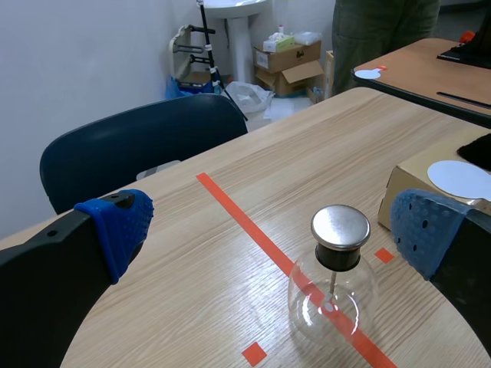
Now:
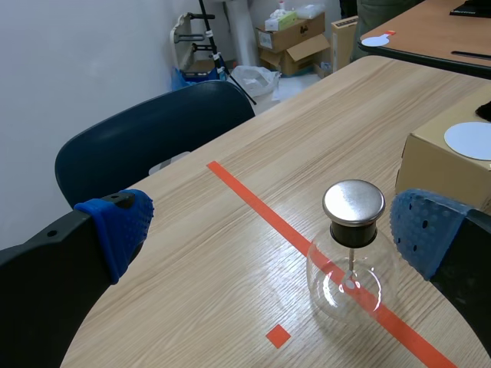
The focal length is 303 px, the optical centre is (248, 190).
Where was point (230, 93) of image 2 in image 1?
[225, 108]
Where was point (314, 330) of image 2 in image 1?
[291, 351]
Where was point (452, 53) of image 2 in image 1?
[437, 93]
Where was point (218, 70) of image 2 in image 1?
[213, 84]
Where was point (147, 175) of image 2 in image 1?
[134, 180]
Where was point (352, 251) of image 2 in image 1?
[334, 274]
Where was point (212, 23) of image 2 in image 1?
[212, 37]
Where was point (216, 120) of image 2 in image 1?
[209, 133]
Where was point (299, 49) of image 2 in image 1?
[294, 72]
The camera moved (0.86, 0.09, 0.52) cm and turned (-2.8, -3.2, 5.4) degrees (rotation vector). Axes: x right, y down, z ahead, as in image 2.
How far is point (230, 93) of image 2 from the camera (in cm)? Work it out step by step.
In image 1: (225, 108)
Lens distortion: small
With the camera's turn undone = (225, 108) rotated by (2.8, 3.2, -5.4) degrees = (233, 94)
Disparity in x = 233 − 230 = 3 px, too small to triangulate
Depth by eye ≈ 66.8 cm
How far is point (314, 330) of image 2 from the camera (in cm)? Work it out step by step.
In image 1: (291, 351)
Lens distortion: small
With the camera's turn undone = (291, 351) rotated by (2.8, 3.2, -5.4) degrees = (321, 329)
Disparity in x = 321 − 314 = 7 px, too small to triangulate
Depth by eye ≈ 32.8 cm
